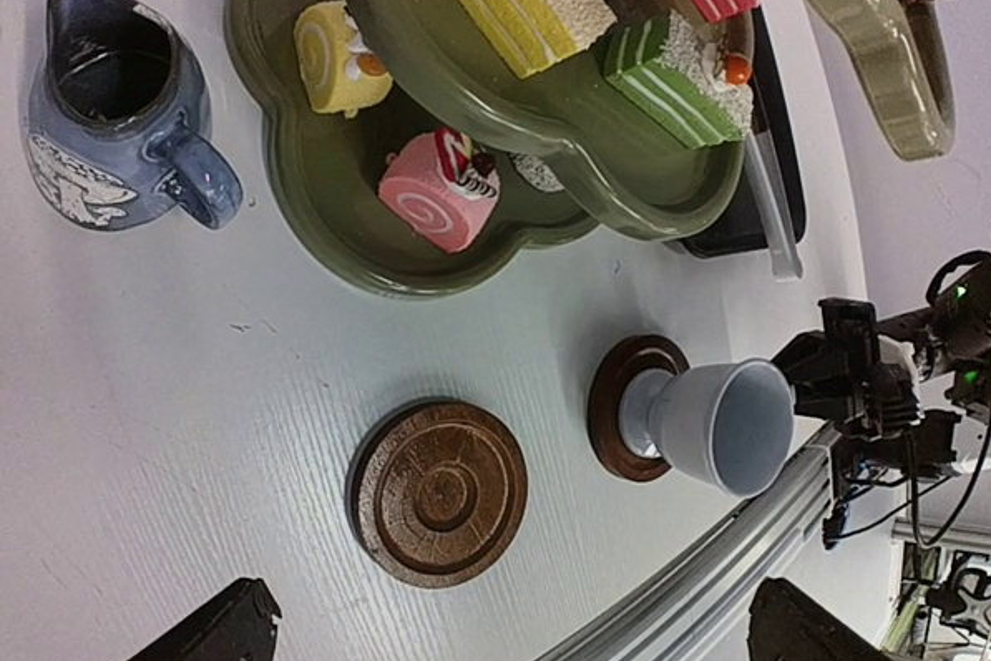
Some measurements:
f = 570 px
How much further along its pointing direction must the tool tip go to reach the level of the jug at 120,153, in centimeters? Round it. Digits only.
11
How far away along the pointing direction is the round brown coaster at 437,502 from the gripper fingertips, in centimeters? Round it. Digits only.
17
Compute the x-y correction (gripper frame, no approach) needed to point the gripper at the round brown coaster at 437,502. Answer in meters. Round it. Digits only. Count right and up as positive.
[-0.04, -0.13]
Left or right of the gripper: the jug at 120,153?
left
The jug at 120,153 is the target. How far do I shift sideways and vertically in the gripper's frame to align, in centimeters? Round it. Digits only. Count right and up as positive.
[-14, 7]
